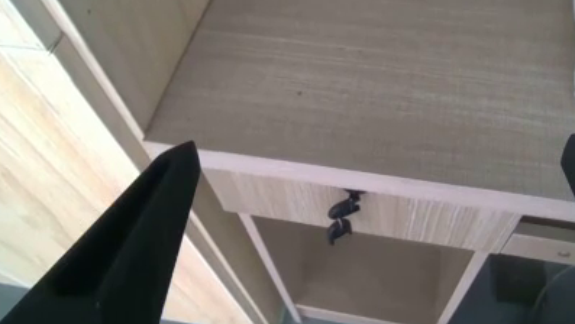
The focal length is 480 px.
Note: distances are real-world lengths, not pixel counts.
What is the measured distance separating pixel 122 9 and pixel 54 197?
0.247 m

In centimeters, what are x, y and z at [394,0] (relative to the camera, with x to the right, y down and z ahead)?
(10.4, -15.8, 45.8)

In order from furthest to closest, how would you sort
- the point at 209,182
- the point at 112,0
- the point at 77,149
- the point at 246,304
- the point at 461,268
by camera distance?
the point at 246,304
the point at 461,268
the point at 209,182
the point at 77,149
the point at 112,0

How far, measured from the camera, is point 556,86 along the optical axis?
0.386 meters

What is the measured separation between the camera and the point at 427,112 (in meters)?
0.385

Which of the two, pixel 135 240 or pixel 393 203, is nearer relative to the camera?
pixel 135 240

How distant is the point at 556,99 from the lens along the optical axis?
1.242 feet

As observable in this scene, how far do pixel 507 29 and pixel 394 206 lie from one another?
0.197m

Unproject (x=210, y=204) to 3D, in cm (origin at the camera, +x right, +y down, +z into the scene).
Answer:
(-8.7, 4.9, 54.6)

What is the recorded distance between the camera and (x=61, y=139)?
403 millimetres

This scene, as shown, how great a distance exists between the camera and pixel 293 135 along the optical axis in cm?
38.7

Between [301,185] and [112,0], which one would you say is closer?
[112,0]

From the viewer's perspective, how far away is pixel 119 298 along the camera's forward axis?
0.288ft

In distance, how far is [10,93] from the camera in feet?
1.178

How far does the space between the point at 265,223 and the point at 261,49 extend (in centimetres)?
27.0

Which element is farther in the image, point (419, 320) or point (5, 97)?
point (419, 320)

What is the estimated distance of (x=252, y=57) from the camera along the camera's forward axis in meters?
0.435

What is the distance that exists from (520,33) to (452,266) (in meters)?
0.387

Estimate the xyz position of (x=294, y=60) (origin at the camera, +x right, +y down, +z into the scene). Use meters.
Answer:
(0.006, -0.091, 0.428)

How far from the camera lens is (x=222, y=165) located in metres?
0.406

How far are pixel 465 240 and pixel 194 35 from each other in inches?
12.84

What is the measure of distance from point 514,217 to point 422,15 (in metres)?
0.207

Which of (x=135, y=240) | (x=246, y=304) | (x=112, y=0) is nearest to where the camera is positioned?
(x=135, y=240)
